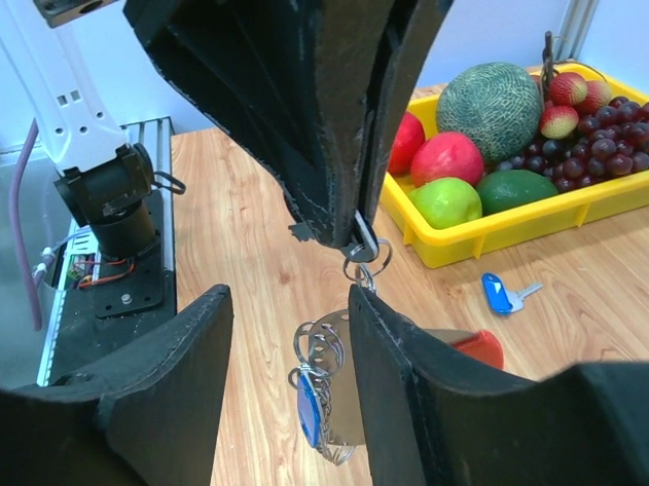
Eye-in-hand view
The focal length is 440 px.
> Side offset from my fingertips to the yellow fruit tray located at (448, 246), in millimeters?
Right 158 millimetres.
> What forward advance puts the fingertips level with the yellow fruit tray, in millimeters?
196 millimetres.
